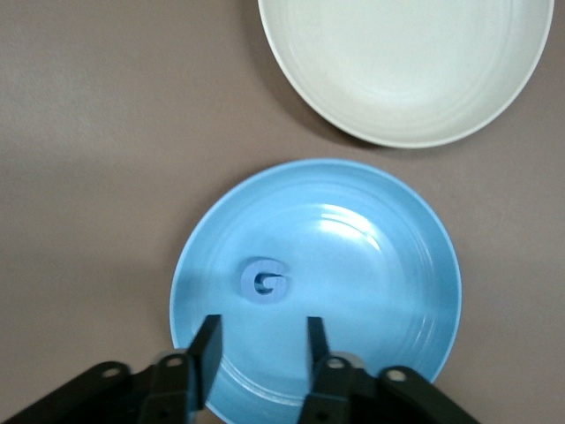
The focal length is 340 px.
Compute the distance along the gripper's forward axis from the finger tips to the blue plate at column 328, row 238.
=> Approximately 8 cm.
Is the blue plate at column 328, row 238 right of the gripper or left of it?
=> It's right for the blue plate at column 328, row 238.
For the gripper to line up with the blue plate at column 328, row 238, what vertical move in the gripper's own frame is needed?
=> Around 4 cm up, I think.
